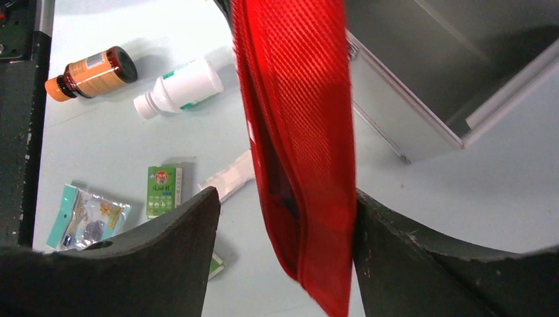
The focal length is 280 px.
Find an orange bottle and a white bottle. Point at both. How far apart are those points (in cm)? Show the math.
Orange bottle: pixel (103, 72), depth ≈ 32.9 cm
White bottle: pixel (191, 84), depth ≈ 31.9 cm
Gap across the image ≈ 10.8 cm
Depth gap = 32.9 - 31.9 = 1.0 cm
Straight-line distance = √(gap across the image² + depth gap²) = √(10.8² + 1.0²) = 10.8 cm
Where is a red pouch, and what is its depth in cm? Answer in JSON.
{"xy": [288, 31], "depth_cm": 7.5}
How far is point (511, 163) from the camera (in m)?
0.319
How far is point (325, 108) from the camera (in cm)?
8.3
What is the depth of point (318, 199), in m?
0.106
